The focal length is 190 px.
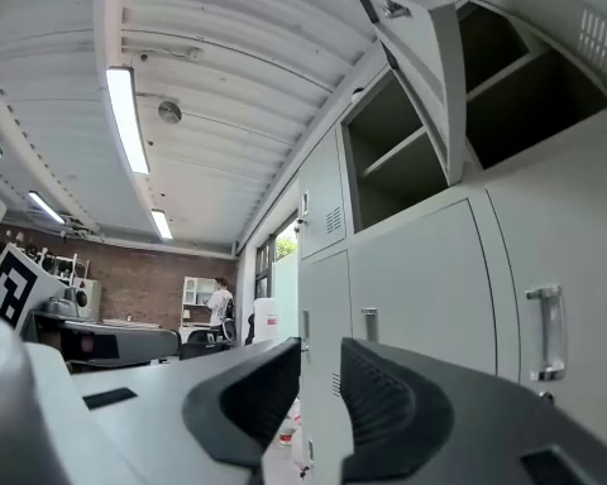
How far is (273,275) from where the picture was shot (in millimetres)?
3281

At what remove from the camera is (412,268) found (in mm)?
295

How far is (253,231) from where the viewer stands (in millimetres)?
3709

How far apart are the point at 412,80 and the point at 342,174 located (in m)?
0.31

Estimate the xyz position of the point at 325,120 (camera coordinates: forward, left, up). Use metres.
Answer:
(1.467, -0.176, 1.042)

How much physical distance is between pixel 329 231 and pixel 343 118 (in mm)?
396

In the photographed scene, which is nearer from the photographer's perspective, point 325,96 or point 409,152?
point 409,152

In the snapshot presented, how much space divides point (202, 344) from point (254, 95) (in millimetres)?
2277

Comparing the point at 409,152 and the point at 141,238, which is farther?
the point at 141,238

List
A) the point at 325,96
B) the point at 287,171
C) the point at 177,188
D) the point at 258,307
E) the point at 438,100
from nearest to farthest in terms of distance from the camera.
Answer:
the point at 438,100
the point at 325,96
the point at 258,307
the point at 287,171
the point at 177,188

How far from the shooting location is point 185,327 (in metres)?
3.85

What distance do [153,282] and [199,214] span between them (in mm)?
2296

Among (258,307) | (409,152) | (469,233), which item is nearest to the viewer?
(469,233)

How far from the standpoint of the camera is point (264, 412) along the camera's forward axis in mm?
62

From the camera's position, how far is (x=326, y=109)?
143.2 cm

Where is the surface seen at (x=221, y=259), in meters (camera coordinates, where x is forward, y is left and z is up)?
(4.853, 2.152, -0.443)

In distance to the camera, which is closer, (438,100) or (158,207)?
(438,100)

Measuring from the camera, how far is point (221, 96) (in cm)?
137.7

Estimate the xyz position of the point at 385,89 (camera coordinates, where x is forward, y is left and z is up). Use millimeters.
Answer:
(445, -231, 454)

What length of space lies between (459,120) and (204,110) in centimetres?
205.1

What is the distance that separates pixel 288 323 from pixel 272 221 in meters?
1.60

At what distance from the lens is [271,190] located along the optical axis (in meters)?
2.57

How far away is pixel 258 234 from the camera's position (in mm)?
3613
